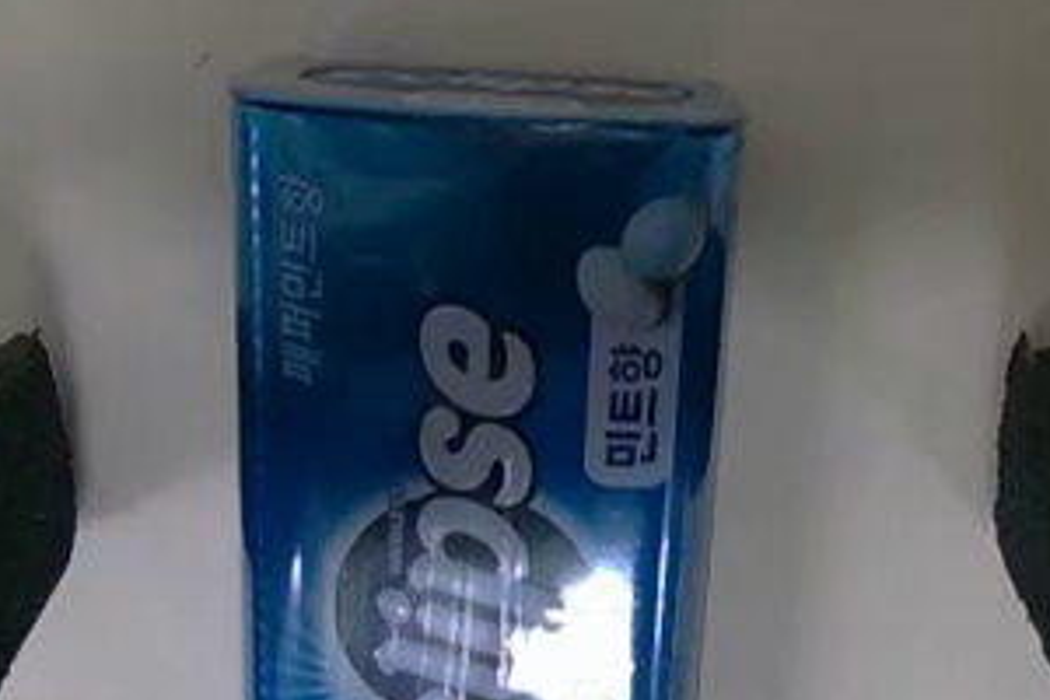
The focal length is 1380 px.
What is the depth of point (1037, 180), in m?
0.124
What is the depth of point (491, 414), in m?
0.105
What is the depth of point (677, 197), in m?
0.101
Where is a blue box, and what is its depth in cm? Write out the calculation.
Pixel: (481, 260)
Opposite edges: (247, 501), (705, 527)
Size in pixels = √((705 - 247)² + (527 - 501)²) = 459 px
Actual size ≈ 3.6 cm
Depth = focal length × actual size / size in pixels = 1380 × 3.6 / 459 = 10.8 cm
